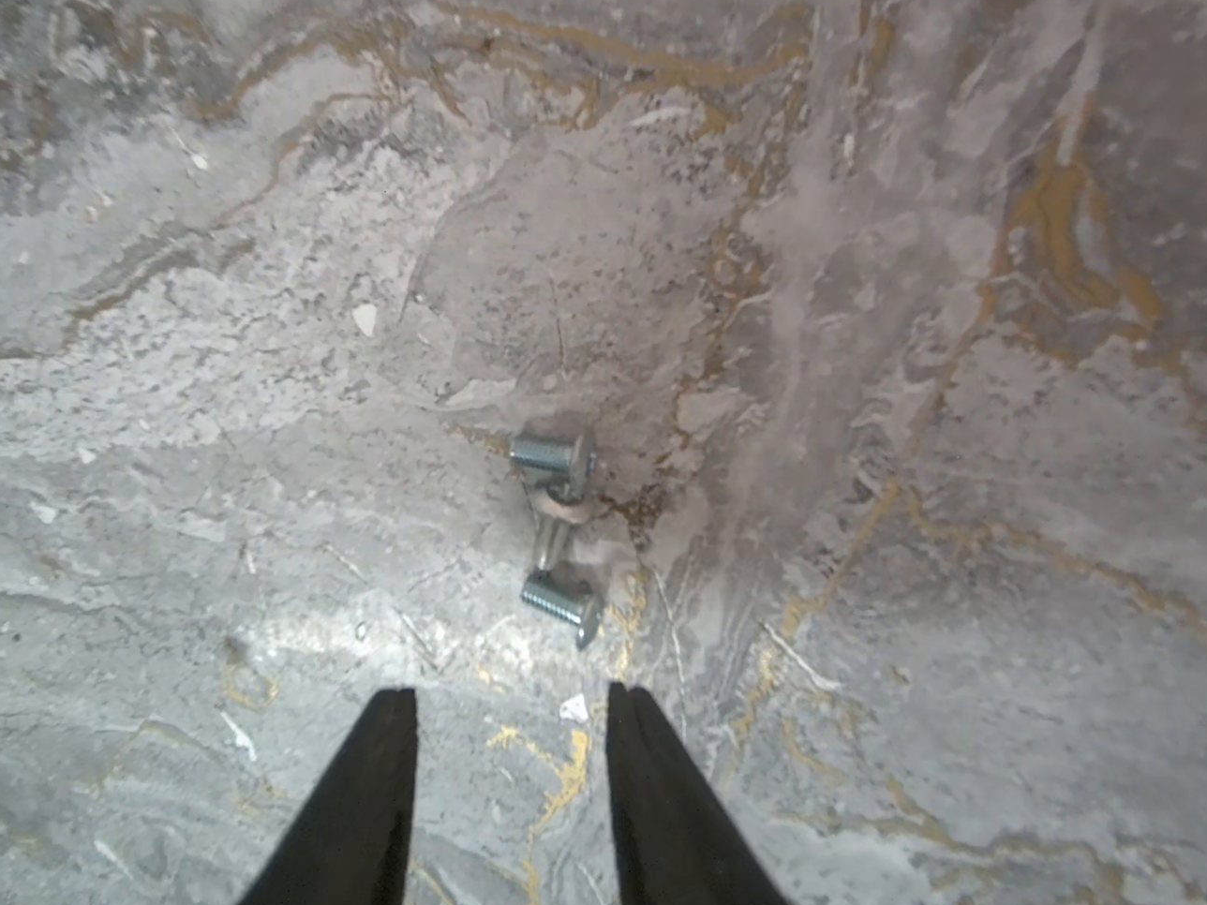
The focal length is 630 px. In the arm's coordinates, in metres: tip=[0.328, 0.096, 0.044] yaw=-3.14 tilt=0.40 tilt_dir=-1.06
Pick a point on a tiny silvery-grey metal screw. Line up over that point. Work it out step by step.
Tiny silvery-grey metal screw: at (574, 601)
Where the gripper would land: (555, 608)
Gap right in the image ≈ 0.004 m
Gap up in the image ≈ 0.002 m
Image right, in the arm's axes = (cos(yaw), sin(yaw)) = (cos(-3.14), sin(-3.14)) = (-1.000, -0.002)
Image up, in the arm's axes = (-sin(yaw), cos(yaw)) = (0.002, -1.000)
Move = gap right · image right + gap up · image up = 0.004 · (-1.000, -0.002) + 0.002 · (0.002, -1.000) = (-0.004, -0.002) m
Goal = tip + move = (0.328, 0.096) + (-0.004, -0.002) = (0.324, 0.094) m
Length of the move = √((-0.004)² + (-0.002)²) = 0.004 m
Lined up before the move (within 0.02 m)? 0.004 < 0.02, so yes
